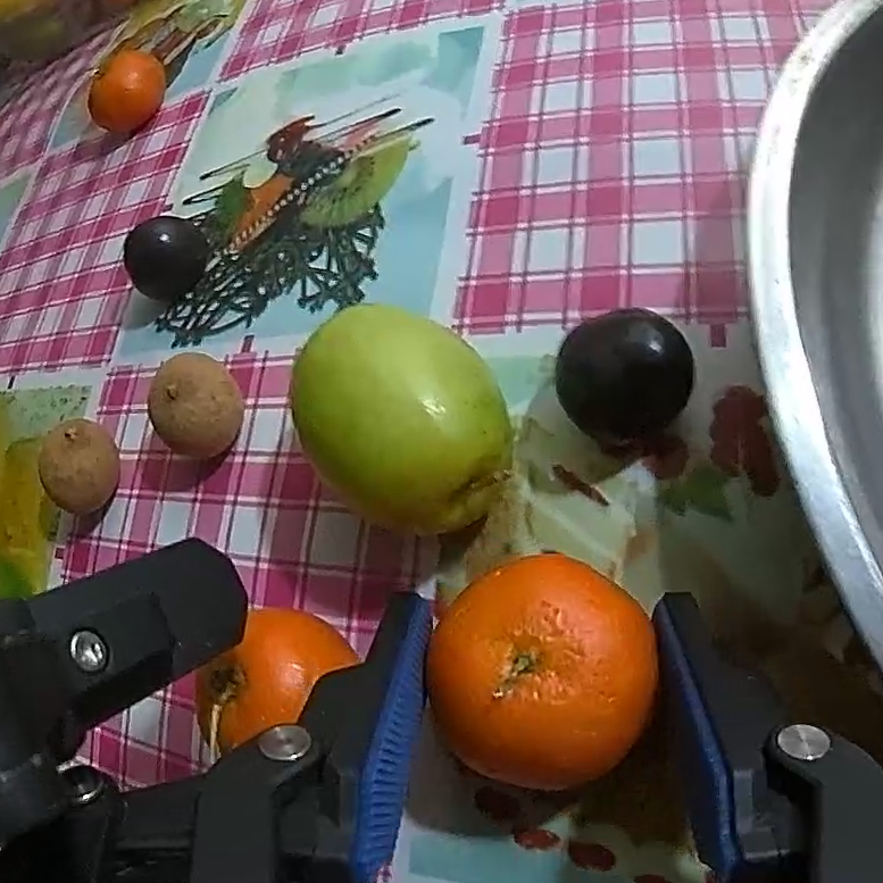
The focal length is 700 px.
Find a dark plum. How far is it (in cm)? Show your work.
Location: (626, 375)
Edges: (591, 440), (655, 313)
Apparent size = √((655 − 591)² + (440 − 313)²) = 142 px
Real size ≈ 2.7 cm
Depth = focal length × real size / apparent size = 700 × 2.7 / 142 = 13.3 cm
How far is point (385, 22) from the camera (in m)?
0.216
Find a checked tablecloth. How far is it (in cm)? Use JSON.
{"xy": [618, 153], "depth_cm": 16.8}
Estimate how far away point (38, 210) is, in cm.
25.2
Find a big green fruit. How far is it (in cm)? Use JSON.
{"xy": [402, 417], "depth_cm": 11.8}
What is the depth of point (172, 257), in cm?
18.2
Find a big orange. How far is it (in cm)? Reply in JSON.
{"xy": [544, 673], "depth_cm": 10.2}
